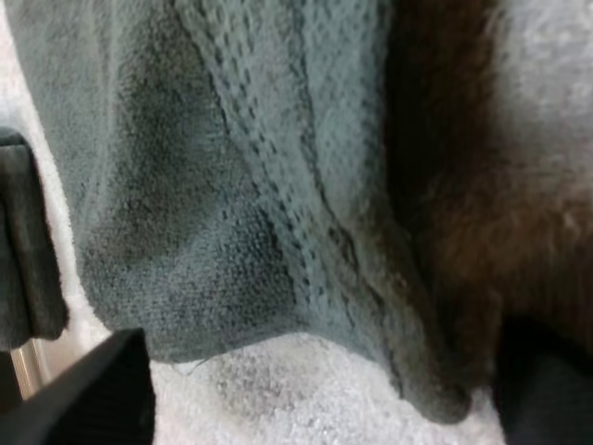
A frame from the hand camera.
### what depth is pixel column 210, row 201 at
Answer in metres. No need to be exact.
0.16

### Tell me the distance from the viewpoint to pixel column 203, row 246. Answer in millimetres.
169

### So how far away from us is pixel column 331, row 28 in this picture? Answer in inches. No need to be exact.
4

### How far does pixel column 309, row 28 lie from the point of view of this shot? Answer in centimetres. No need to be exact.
10

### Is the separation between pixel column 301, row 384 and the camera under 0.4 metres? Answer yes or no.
yes

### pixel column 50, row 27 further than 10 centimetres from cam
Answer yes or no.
yes

